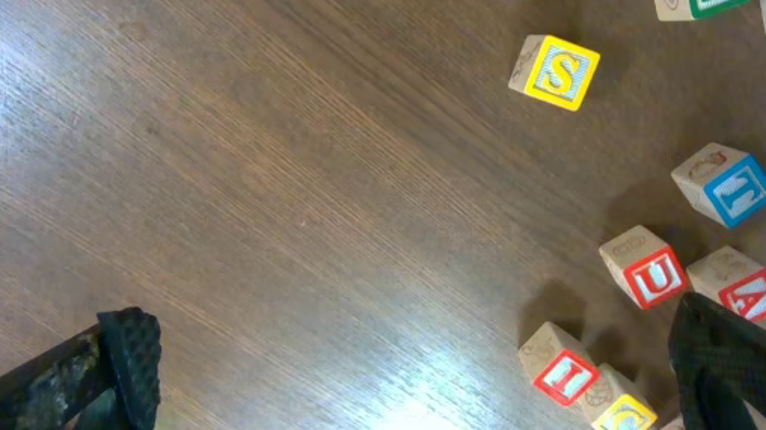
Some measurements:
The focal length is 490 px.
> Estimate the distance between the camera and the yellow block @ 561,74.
24.1cm.
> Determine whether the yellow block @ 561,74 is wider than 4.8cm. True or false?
False.
